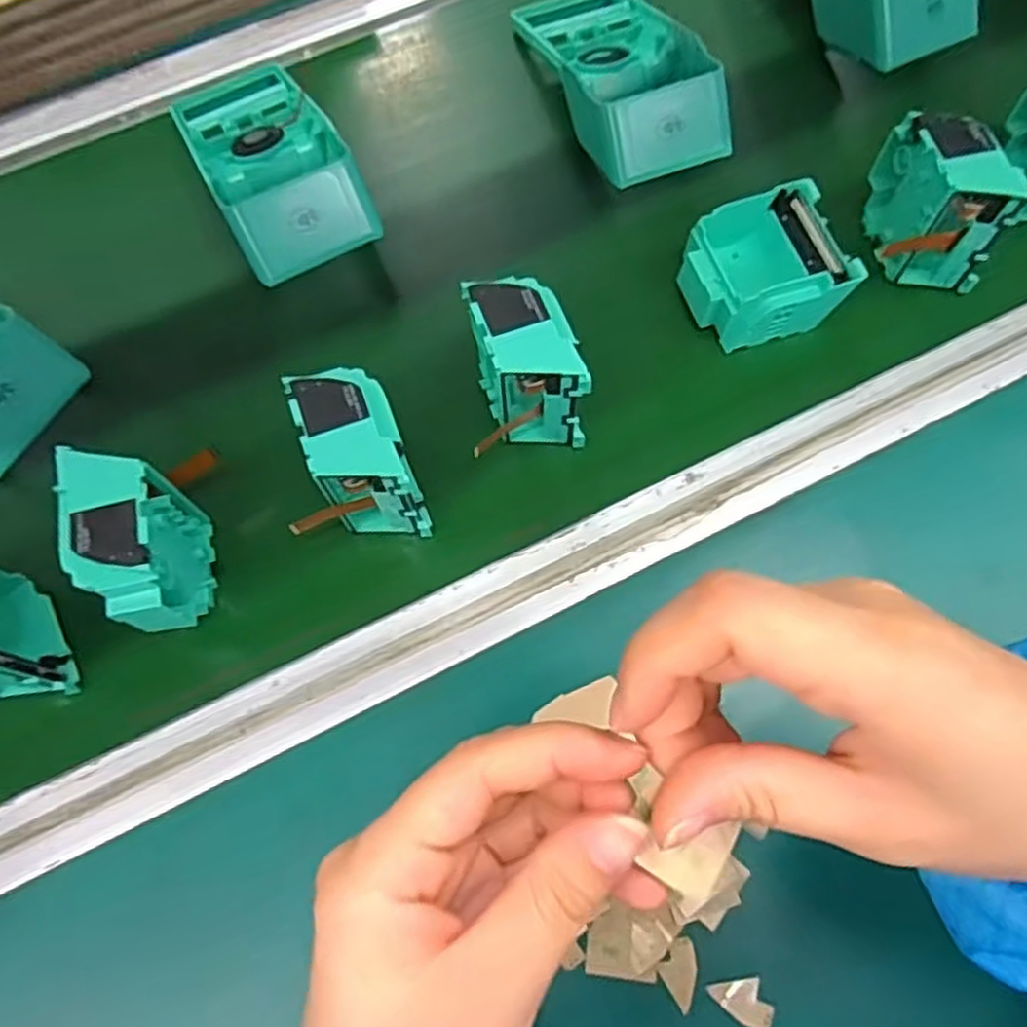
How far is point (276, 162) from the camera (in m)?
0.442
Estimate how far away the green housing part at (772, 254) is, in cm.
42.9
